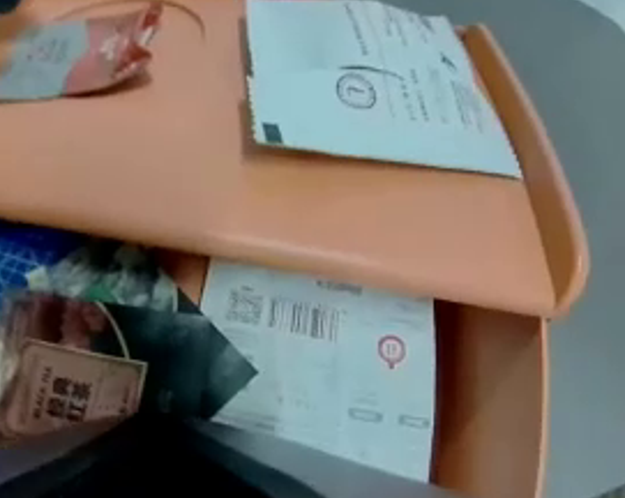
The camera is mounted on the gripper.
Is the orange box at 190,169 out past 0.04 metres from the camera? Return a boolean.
true
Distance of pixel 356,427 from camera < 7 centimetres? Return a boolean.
false
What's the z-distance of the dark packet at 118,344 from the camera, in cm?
about 10.7 centimetres
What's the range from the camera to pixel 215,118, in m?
about 0.104 metres
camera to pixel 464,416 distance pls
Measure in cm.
about 13.9 centimetres
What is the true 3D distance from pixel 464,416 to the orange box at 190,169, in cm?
about 13.7 centimetres
